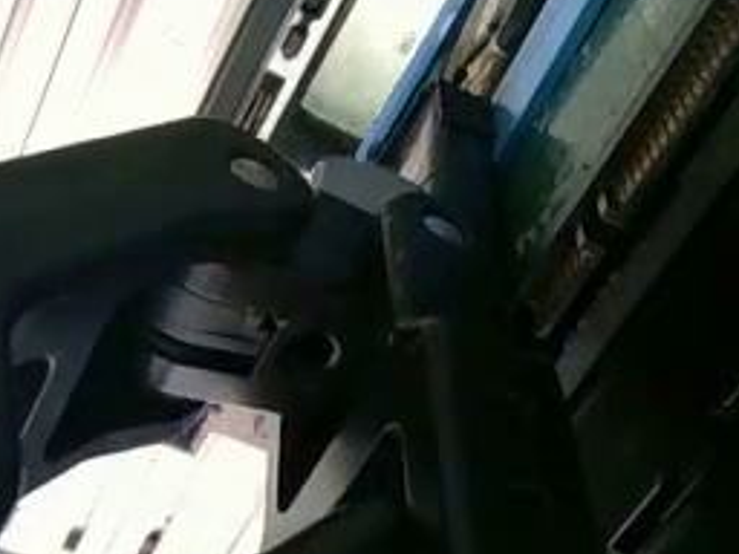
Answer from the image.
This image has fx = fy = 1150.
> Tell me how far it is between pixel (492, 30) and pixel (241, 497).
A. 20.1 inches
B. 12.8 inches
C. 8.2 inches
A
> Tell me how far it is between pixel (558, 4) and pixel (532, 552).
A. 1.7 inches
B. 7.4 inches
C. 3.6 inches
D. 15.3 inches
C
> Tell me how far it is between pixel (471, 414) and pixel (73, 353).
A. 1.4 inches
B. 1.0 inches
A
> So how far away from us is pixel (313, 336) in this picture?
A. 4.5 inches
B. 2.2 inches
A
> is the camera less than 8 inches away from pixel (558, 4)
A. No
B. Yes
B
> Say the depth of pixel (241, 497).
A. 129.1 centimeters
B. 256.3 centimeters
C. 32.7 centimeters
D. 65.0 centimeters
D
